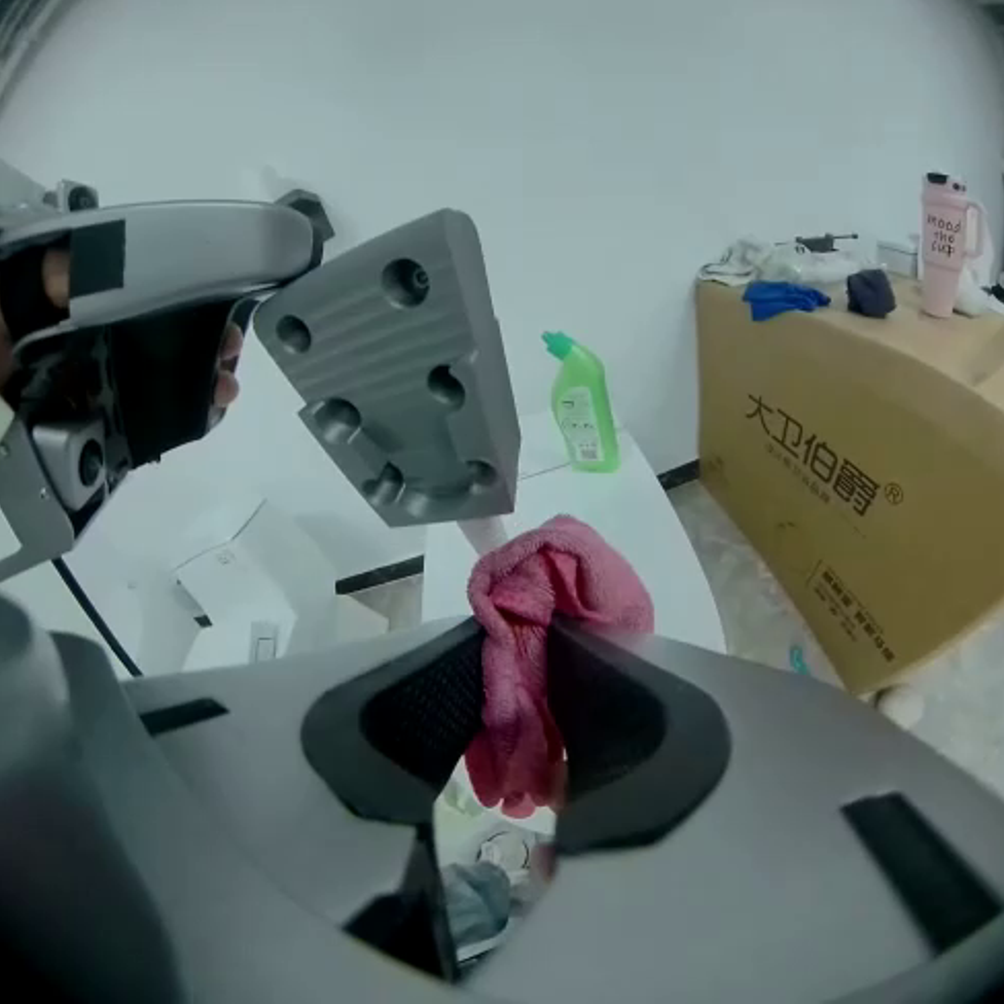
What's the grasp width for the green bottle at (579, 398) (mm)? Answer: Roughly 80 mm.
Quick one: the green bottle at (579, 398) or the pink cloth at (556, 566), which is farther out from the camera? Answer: The more distant is the green bottle.
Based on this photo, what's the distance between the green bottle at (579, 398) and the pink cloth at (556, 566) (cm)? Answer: Best guess: 34.0 cm.
